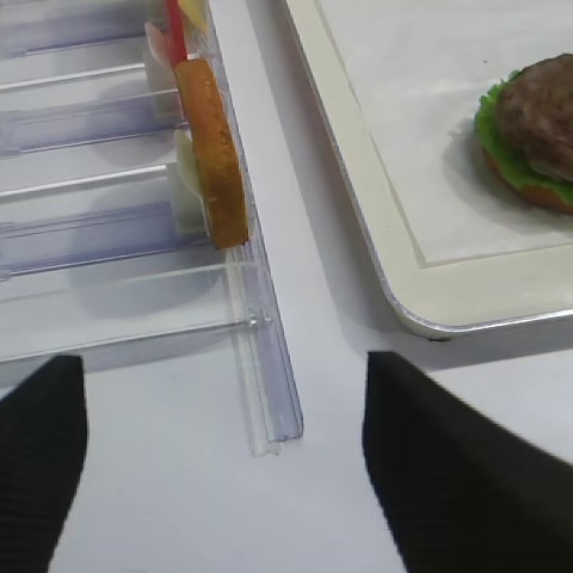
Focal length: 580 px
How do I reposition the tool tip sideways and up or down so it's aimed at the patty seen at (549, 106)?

Right by 7.1 inches, then up by 1.2 inches.

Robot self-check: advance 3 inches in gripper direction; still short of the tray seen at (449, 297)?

Yes.

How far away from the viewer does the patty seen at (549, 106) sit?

12.6 inches.

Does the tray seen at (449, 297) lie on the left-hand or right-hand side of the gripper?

Right.

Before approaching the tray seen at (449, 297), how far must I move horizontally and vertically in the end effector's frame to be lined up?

Right by 4.8 inches, then down by 2.4 inches.

